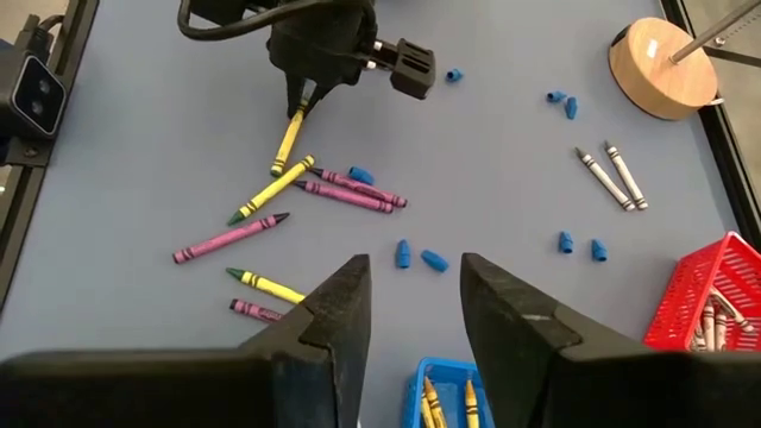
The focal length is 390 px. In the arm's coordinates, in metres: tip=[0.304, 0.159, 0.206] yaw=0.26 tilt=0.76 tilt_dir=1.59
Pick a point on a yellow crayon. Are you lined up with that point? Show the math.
Yellow crayon: pixel (278, 184)
Going straight down, the gripper lands at: (333, 332)
Offset right in the image ≈ -0.053 m
Offset up in the image ≈ 0.116 m
Image right, in the arm's axes = (cos(yaw), sin(yaw)) = (cos(0.26), sin(0.26)) = (0.966, 0.257)
Image up, in the arm's axes = (-sin(yaw), cos(yaw)) = (-0.257, 0.966)
Move = offset right × image right + offset up × image up = -0.053 × (0.966, 0.257) + 0.116 × (-0.257, 0.966) = (-0.081, 0.098) m
Goal = tip + move = (0.304, 0.159) + (-0.081, 0.098) = (0.223, 0.257) m
Length of the move = √((-0.081)² + 0.098²) = 0.127 m
Lined up (within 0.02 m)? 0.127 ≥ 0.02, so no
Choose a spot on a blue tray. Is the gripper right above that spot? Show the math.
Blue tray: pixel (447, 372)
Going straight down, the gripper lands at: (333, 332)
Offset right in the image ≈ 0.080 m
Offset up in the image ≈ -0.029 m
Image right, in the arm's axes = (cos(yaw), sin(yaw)) = (cos(0.26), sin(0.26)) = (0.966, 0.257)
Image up, in the arm's axes = (-sin(yaw), cos(yaw)) = (-0.257, 0.966)
Move = offset right × image right + offset up × image up = 0.080 × (0.966, 0.257) + (-0.029) × (-0.257, 0.966) = (0.085, -0.007) m
Goal = tip + move = (0.304, 0.159) + (0.085, -0.007) = (0.389, 0.152) m
Length of the move = √(0.085² + (-0.007)²) = 0.085 m
Lined up (within 0.02 m)? 0.085 ≥ 0.02, so no
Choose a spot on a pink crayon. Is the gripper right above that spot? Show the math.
Pink crayon: pixel (194, 251)
Going straight down, the gripper lands at: (333, 332)
Offset right in the image ≈ -0.109 m
Offset up in the image ≈ 0.056 m
Image right, in the arm's axes = (cos(yaw), sin(yaw)) = (cos(0.26), sin(0.26)) = (0.966, 0.257)
Image up, in the arm's axes = (-sin(yaw), cos(yaw)) = (-0.257, 0.966)
Move = offset right × image right + offset up × image up = -0.109 × (0.966, 0.257) + 0.056 × (-0.257, 0.966) = (-0.120, 0.026) m
Goal = tip + move = (0.304, 0.159) + (-0.120, 0.026) = (0.184, 0.185) m
Length of the move = √((-0.120)² + 0.026²) = 0.123 m
Lined up (within 0.02 m)? 0.123 ≥ 0.02, so no
